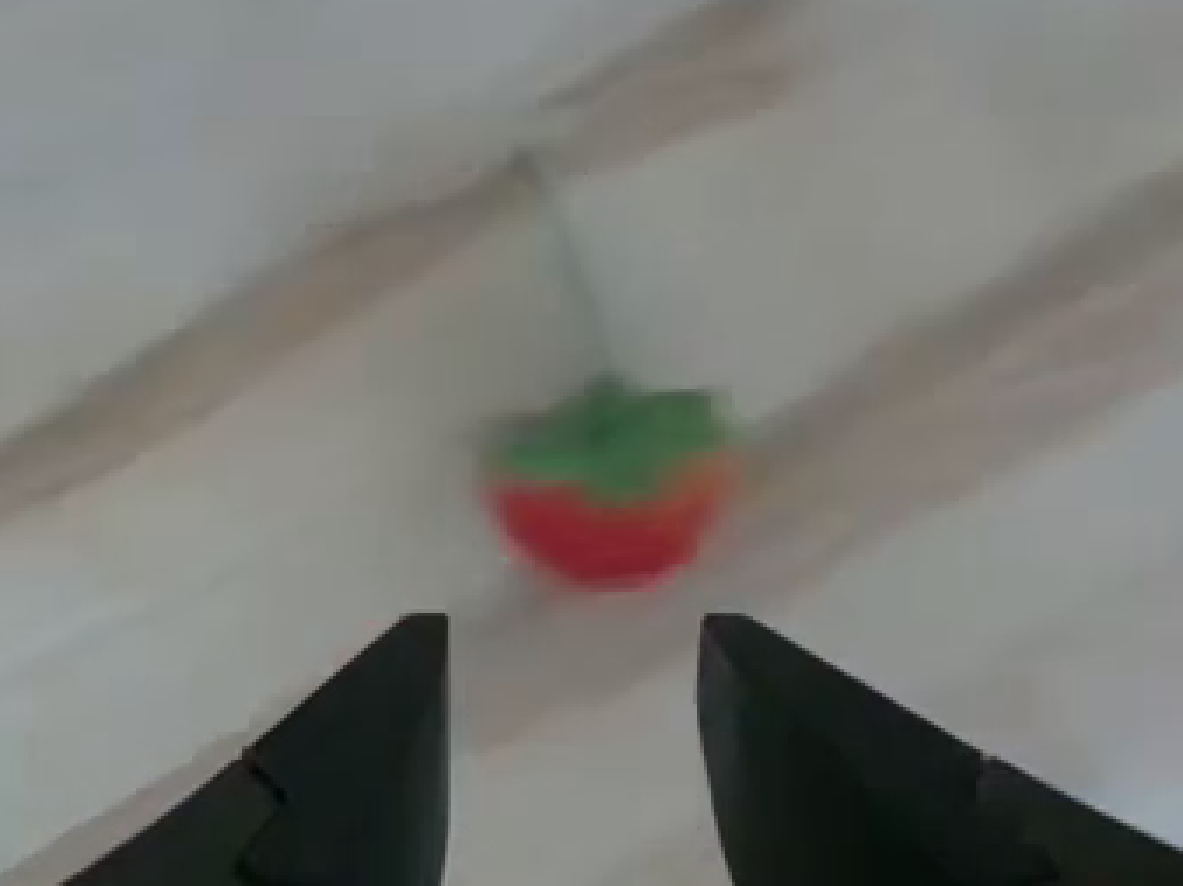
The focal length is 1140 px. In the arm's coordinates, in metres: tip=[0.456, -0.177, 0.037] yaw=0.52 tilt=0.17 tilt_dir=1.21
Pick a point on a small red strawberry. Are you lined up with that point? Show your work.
Small red strawberry: pixel (603, 492)
Where the gripper would land: (529, 566)
Error right in the picture ≈ 0.008 m
Error up in the picture ≈ 0.010 m
Picture right, in the arm's axes = (cos(yaw), sin(yaw)) = (cos(0.52), sin(0.52)) = (0.868, 0.497)
Picture up, in the arm's axes = (-sin(yaw), cos(yaw)) = (-0.497, 0.868)
Move = error right × picture right + error up × picture up = 0.008 × (0.868, 0.497) + 0.010 × (-0.497, 0.868) = (0.002, 0.013) m
New position = tip + move = (0.456, -0.177) + (0.002, 0.013) = (0.458, -0.164) m
Distance to move = √(0.002² + 0.013²) = 0.013 m
Lined up (within 0.02 m)? 0.013 < 0.02, so yes
